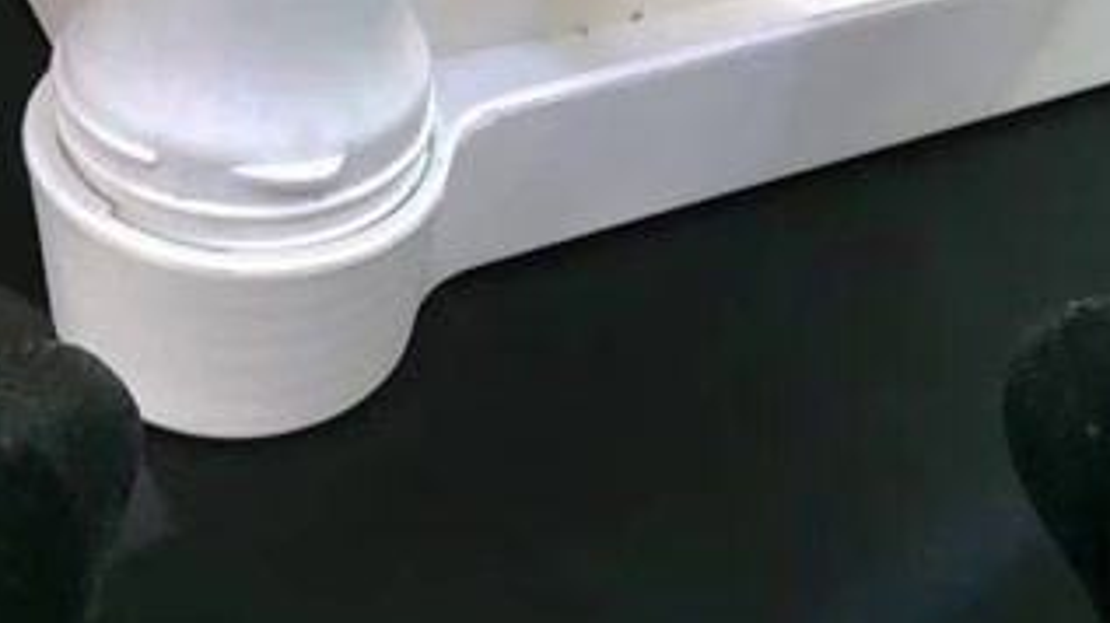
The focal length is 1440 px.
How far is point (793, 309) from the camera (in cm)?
23.5
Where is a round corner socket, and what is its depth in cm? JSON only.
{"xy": [239, 344], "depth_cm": 18.4}
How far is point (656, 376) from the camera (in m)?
0.219
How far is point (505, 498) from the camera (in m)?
0.198
